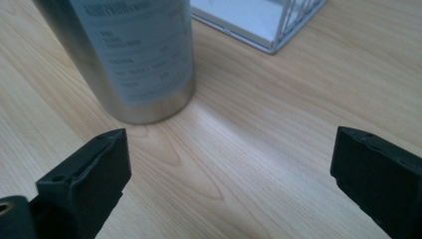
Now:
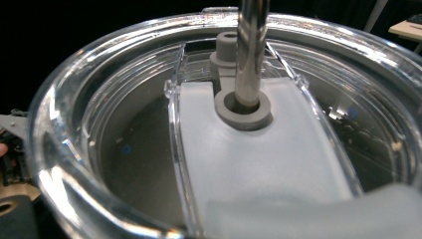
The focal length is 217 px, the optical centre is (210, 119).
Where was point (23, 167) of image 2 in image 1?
out of view
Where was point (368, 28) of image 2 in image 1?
out of view
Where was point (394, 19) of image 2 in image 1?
out of view
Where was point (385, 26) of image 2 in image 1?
out of view
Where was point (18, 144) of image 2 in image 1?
out of view
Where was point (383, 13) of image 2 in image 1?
out of view
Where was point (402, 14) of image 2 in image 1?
out of view
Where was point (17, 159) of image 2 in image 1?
out of view
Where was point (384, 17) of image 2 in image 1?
out of view
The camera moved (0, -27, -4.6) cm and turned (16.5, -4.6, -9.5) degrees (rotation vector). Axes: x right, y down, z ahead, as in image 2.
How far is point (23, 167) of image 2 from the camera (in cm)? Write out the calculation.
In image 1: out of view, so can't triangulate
Estimated depth ≈ 38.7 cm
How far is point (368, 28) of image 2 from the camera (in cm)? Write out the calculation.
In image 1: out of view, so can't triangulate
Estimated depth ≈ 175.5 cm
